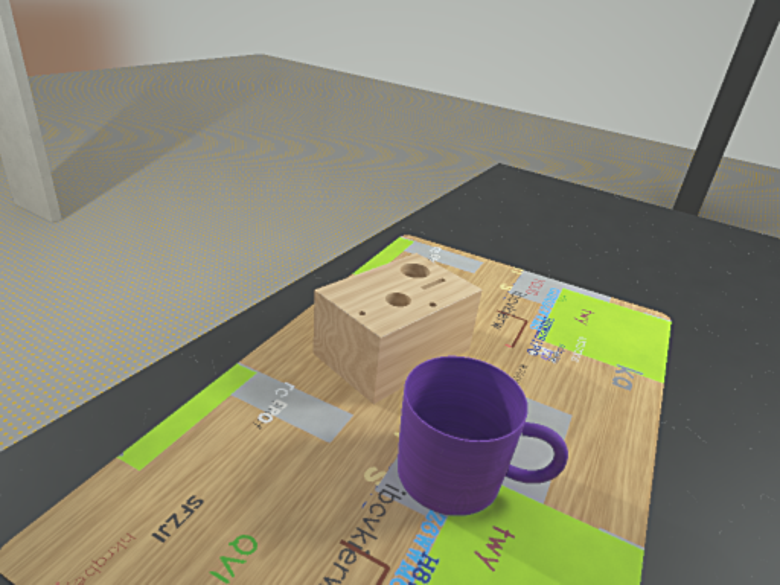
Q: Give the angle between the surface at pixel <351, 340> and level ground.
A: 90 deg.
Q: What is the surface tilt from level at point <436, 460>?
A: 88 deg.
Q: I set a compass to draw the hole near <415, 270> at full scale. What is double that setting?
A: 0.031 m.
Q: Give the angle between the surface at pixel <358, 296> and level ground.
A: 0 deg.
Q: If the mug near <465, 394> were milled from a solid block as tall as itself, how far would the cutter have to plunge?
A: 0.077 m.
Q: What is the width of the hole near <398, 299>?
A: 0.024 m.
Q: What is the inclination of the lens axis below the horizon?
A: 31 deg.
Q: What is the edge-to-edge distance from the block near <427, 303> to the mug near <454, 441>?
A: 0.048 m.
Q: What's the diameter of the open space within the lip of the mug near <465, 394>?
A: 0.086 m.
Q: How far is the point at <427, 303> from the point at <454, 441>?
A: 0.167 m.
